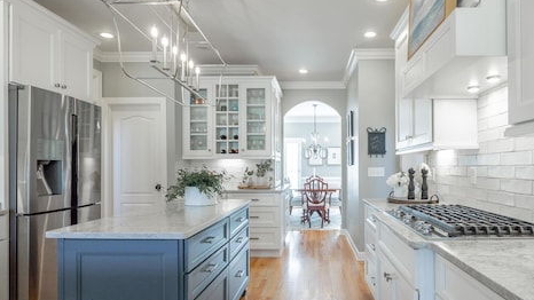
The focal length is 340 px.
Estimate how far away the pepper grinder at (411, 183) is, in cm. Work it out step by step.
Opposite edges: (411, 167), (411, 200)
True size: about 26.8 cm
Size in the image = 200 - 167 = 33 px
Distance = focal length * true size / size in the image = 340 * 26.8 / 33 = 276.1 cm
